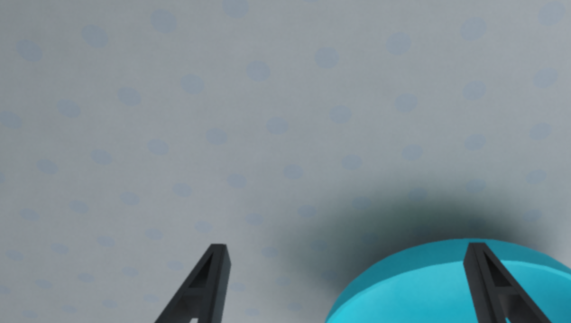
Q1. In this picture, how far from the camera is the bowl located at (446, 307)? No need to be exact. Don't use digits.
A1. Thirty-six centimetres

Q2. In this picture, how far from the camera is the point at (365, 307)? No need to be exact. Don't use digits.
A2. Thirty-five centimetres

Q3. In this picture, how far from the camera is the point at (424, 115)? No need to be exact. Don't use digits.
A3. Twenty-five centimetres

